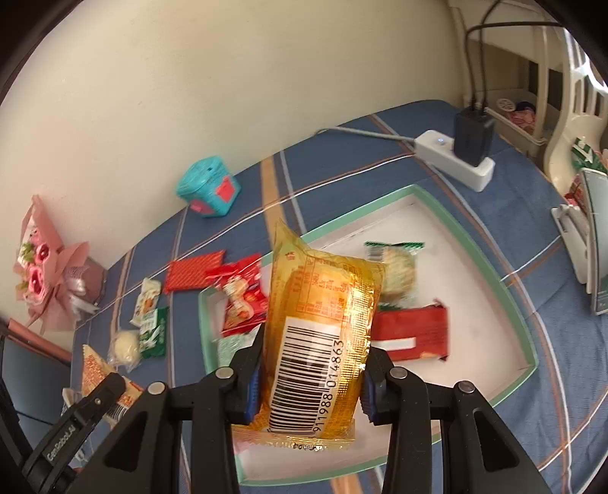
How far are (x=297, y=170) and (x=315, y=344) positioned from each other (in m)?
0.337

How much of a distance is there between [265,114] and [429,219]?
0.332 m

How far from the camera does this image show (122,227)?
44.0 cm

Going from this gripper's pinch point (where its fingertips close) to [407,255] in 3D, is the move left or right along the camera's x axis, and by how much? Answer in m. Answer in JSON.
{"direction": "right", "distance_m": 0.092}

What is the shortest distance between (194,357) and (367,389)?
0.866 ft

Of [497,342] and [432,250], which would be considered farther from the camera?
[432,250]

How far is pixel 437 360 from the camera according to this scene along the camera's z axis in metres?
0.172

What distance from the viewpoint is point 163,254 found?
39.9 cm

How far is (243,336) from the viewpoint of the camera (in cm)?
21.7

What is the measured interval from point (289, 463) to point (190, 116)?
521 mm

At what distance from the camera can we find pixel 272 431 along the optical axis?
0.078 metres

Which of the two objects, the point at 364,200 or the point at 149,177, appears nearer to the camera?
the point at 364,200

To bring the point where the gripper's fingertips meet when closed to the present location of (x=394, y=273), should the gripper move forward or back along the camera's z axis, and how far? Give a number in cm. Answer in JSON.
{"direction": "forward", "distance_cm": 7.3}

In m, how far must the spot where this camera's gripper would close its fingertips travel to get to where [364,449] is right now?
0.135

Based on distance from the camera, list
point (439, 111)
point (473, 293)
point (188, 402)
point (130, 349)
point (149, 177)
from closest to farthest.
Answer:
point (188, 402), point (473, 293), point (130, 349), point (439, 111), point (149, 177)

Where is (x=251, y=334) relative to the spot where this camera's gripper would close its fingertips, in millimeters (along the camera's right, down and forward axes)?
(-58, 30, 93)

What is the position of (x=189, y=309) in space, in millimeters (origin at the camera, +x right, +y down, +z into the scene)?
(-172, 60, 305)

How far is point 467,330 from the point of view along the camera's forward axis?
0.172 metres

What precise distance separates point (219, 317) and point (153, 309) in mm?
162

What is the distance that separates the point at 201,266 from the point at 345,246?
0.209m

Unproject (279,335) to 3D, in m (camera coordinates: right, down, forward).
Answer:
(-0.011, 0.025, 0.085)

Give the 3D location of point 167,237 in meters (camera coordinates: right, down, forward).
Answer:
(-0.299, -0.064, 0.427)

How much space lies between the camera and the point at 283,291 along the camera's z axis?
8.9cm

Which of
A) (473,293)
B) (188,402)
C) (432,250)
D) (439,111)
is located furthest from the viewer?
(439,111)

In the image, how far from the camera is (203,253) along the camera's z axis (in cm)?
34.6

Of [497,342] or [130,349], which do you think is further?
[130,349]

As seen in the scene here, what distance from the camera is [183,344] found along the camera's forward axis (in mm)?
281
